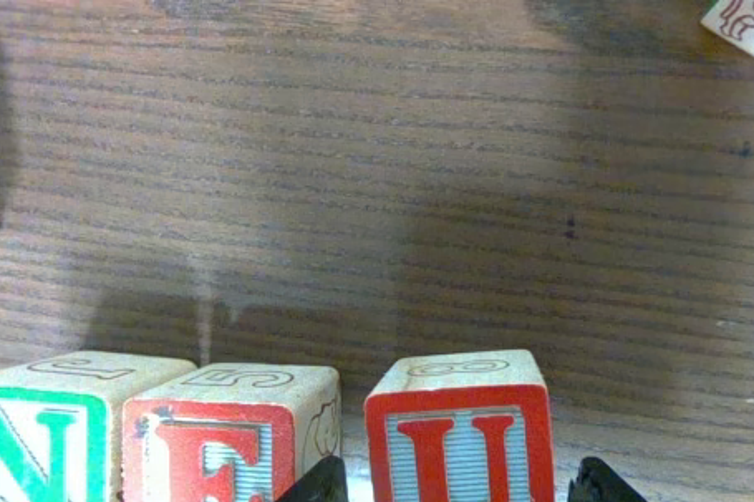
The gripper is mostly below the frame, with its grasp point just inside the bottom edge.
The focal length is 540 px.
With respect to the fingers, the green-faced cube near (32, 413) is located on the left.
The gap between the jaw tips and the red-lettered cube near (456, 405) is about 0.8 inches.
